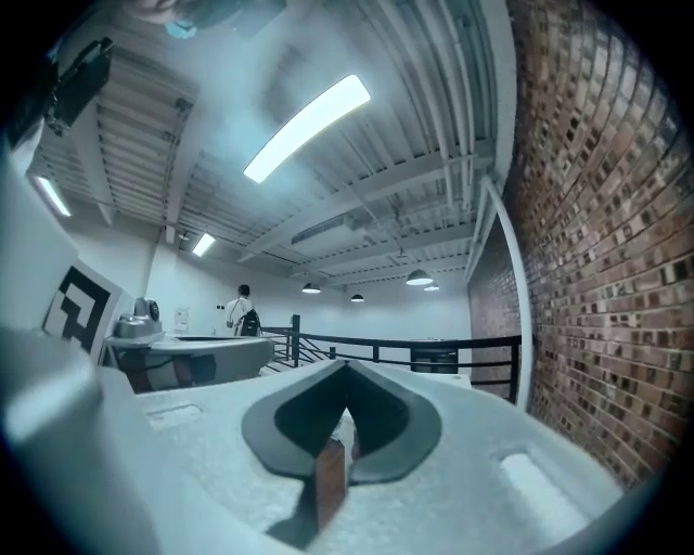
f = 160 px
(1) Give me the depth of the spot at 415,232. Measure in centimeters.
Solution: 335.5
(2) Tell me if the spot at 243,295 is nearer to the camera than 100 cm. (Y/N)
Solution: N
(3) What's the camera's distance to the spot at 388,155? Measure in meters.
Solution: 1.625
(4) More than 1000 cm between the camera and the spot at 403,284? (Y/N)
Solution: N
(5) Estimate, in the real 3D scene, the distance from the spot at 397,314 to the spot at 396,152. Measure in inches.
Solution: 220.9
